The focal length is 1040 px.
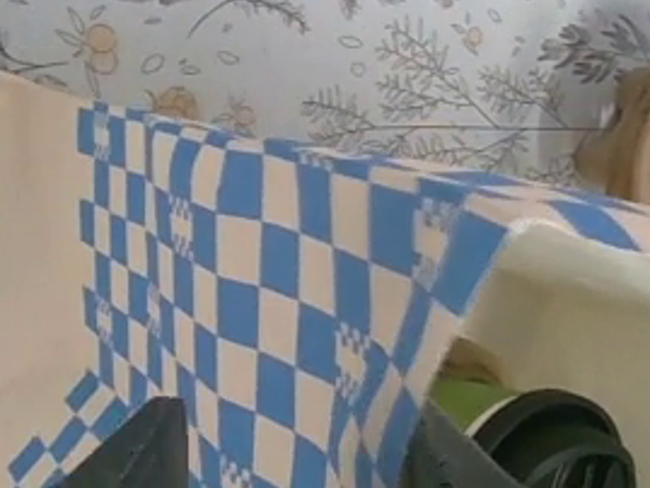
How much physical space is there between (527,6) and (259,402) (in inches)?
13.19

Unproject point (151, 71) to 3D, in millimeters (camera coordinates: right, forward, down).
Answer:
(-65, 386, -64)

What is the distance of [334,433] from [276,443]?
0.02 meters

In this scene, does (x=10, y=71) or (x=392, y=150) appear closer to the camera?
(x=10, y=71)

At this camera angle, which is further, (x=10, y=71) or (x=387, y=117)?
(x=387, y=117)

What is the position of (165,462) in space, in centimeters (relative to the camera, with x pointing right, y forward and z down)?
(-1.9, 12.2, 2.6)

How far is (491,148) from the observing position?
0.47m

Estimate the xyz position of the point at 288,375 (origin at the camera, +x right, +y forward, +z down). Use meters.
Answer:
(-0.006, 0.176, 0.022)

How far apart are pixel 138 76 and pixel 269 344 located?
0.739 feet

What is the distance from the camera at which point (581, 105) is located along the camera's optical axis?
0.50 m

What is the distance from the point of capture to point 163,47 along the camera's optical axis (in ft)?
1.27

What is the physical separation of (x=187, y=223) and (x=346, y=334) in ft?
0.20

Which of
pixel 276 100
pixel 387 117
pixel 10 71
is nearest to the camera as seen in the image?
pixel 10 71

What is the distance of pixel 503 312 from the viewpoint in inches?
18.01

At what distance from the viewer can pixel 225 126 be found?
15.94 inches

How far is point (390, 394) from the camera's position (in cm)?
14.8

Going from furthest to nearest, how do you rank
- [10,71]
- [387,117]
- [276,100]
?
[387,117] > [276,100] > [10,71]

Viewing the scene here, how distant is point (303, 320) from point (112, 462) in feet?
0.21

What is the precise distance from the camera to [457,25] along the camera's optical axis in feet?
1.49

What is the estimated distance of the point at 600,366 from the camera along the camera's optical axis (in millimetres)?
426

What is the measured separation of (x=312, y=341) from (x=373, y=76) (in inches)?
11.08

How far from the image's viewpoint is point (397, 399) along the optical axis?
14.6 centimetres
